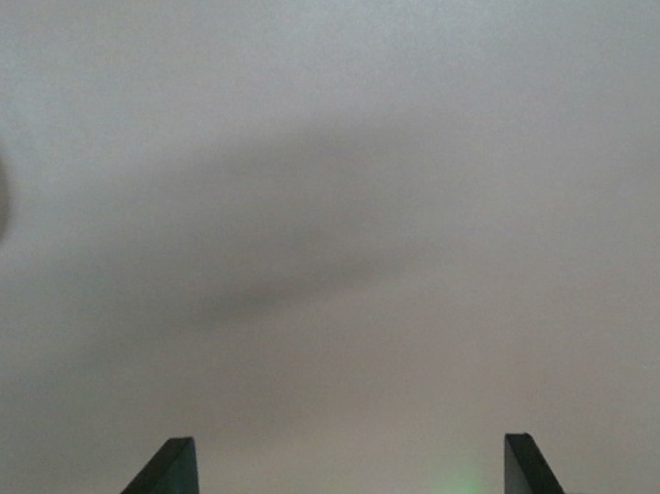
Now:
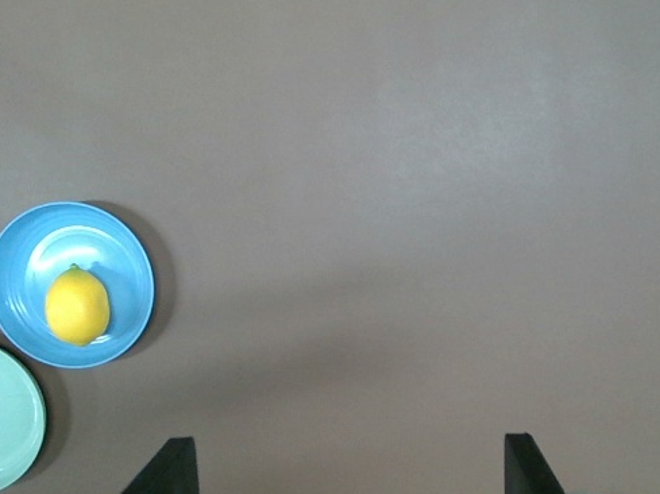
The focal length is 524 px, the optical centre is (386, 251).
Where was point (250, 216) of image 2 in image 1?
[83, 70]
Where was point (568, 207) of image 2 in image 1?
[530, 25]
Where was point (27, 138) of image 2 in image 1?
out of view
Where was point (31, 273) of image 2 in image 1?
out of view
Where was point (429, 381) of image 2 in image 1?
[359, 270]
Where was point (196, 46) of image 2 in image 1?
out of view
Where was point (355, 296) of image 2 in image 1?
[250, 171]
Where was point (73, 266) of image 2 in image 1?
out of view
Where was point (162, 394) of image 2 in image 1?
[23, 316]
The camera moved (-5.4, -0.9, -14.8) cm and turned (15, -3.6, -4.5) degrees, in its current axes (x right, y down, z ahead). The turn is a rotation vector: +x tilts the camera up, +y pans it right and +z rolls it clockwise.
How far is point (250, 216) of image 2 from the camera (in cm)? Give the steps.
Match in image 1: (83, 70)
Lens distortion: small
Corrected for the turn = (83, 70) rotated by (-15, 3.6, 4.5) degrees = (149, 197)
Parallax in x = 149 - 250 = -101 px
Pixels from centre = 149 - 386 = -237 px
Depth = (focal length * move right - pixels from centre * move ahead) / parallax = (524 * (-5.4) - (-237) * (-14.8)) / (-101) = (-2829.6 - 3507.6) / (-101) = -6337.2 / (-101) = 62.7 cm
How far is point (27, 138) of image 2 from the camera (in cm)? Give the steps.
Match in image 1: out of view, so can't triangulate
Depth ~ 61.6 cm
